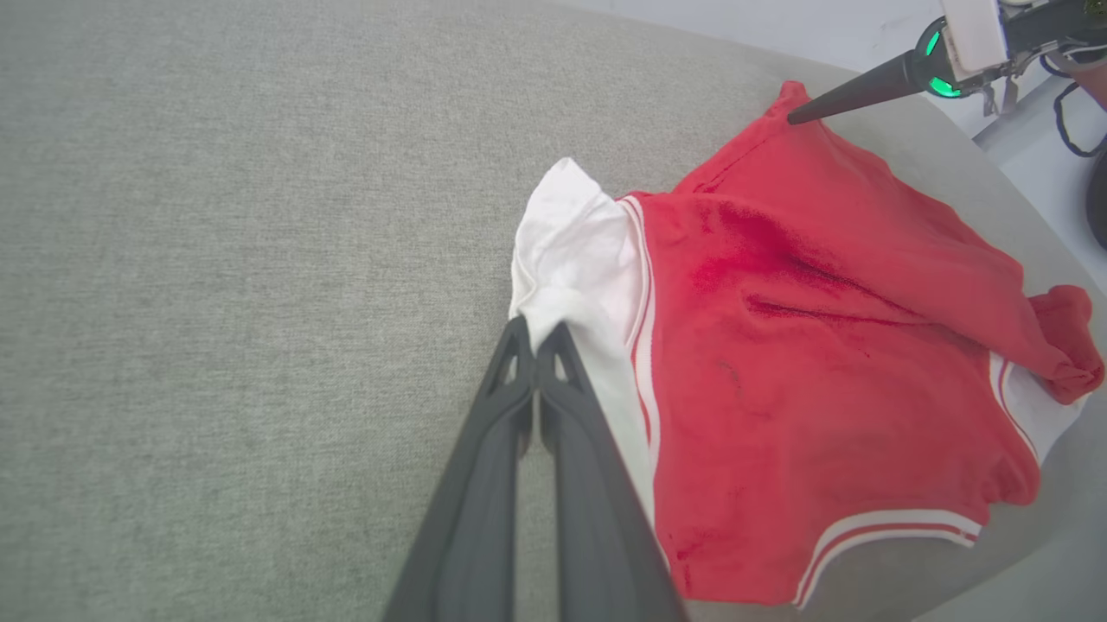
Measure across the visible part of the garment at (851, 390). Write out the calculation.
Physical size ≈ 24.5 cm
Edges: (709, 160), (943, 539)
Apparent size = √((943 − 709)² + (539 − 160)²) = 445 px
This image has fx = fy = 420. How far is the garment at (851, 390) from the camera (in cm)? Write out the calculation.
Distance from the camera = focal length × physical size ÷ apparent size = 420 × 24.5 ÷ 445 = 23.1 cm
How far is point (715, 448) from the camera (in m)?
0.18
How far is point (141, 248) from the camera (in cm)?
16.3
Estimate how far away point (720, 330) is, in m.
0.22
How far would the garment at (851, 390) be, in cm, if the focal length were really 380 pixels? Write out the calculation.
Distance from the camera = focal length × physical size ÷ apparent size = 380 × 24.5 ÷ 445 = 20.9 cm
